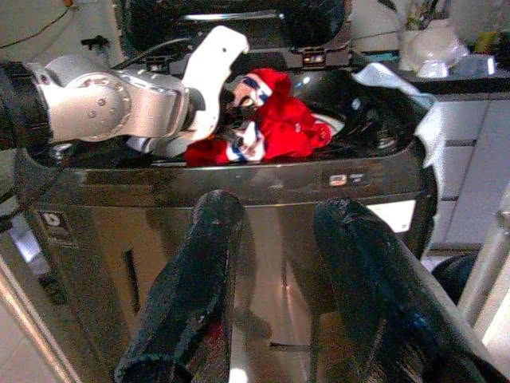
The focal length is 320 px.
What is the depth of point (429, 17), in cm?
109.8
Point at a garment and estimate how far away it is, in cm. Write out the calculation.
Position in the image: (282, 129)
Endpoints: (252, 72), (260, 160)
Apparent size = sqrt((260 - 252)^2 + (160 - 72)^2) = 88 px
True size ≈ 10.8 cm
Depth = focal length * true size / apparent size = 320 * 10.8 / 88 = 39.3 cm
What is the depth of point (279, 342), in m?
0.527
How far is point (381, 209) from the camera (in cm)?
38.4
